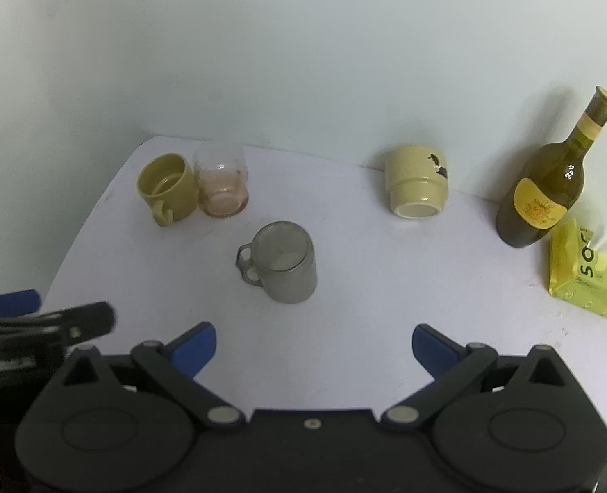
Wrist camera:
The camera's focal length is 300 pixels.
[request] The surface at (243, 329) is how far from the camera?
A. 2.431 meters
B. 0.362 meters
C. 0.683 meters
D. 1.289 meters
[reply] B
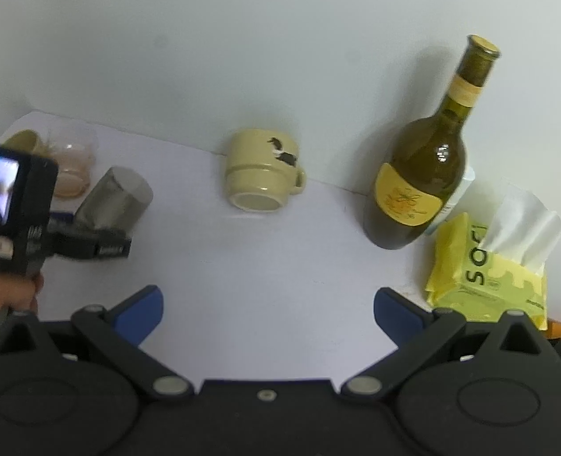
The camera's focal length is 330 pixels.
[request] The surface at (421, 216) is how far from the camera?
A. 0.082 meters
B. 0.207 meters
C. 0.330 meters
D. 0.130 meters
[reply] C
